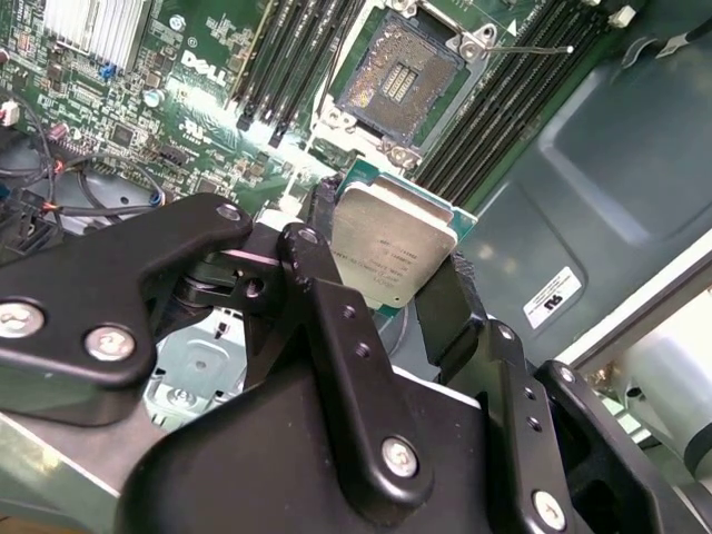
<question>If I'm looking through this camera, how far away is pixel <612, 49>?</question>
<answer>242 millimeters</answer>
<question>Between pixel <704, 350> and pixel <620, 129>, which is further from where the shot was taken?</question>
<answer>pixel <704, 350></answer>
<question>Which one's further back, pixel <267, 332> or pixel <602, 55>?</question>
<answer>pixel <602, 55></answer>
<question>distance from camera to pixel <540, 228>?</question>
<answer>234 millimeters</answer>
<question>How much distance separates the camera from pixel <151, 247>?</question>
<answer>84 millimeters</answer>
<question>So how far is pixel <151, 247> from pixel <540, 228>?</question>
<answer>204 millimeters</answer>
<question>How much distance lies between pixel <602, 55> and pixel <620, 129>, point to point?</question>
<answer>59 millimeters</answer>
